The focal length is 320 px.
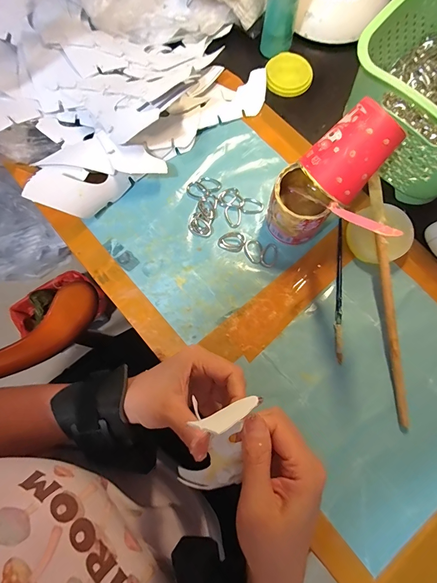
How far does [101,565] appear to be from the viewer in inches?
8.27

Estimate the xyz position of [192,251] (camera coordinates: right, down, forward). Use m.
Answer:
(-0.031, -0.048, 0.380)

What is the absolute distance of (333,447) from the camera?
32.2 cm

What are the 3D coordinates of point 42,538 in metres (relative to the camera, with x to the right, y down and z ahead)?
(-0.110, 0.154, 0.199)

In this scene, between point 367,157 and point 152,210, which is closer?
point 367,157

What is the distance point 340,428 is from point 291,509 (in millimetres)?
142

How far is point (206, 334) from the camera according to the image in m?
0.36

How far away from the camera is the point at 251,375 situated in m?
0.35

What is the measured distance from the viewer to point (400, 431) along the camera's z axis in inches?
12.92

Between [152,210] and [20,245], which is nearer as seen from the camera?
[152,210]

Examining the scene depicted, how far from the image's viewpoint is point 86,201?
0.36m

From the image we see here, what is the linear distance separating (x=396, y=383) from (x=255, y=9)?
1.596 feet

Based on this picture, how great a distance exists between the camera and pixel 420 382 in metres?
0.34

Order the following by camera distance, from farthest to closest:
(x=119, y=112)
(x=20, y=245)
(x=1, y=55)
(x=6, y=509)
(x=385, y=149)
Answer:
(x=20, y=245) → (x=1, y=55) → (x=119, y=112) → (x=385, y=149) → (x=6, y=509)

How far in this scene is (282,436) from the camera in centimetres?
23.0

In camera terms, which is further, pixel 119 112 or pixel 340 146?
pixel 119 112

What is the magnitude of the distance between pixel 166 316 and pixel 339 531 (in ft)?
0.91

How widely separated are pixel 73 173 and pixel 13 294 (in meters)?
1.11

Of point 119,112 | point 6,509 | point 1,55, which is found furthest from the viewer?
point 1,55

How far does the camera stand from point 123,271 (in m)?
0.38

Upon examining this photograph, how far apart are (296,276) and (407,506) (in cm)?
25.7

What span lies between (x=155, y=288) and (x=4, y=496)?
0.23 m

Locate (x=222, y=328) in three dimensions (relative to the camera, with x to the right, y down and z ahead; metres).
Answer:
(0.005, 0.042, 0.359)
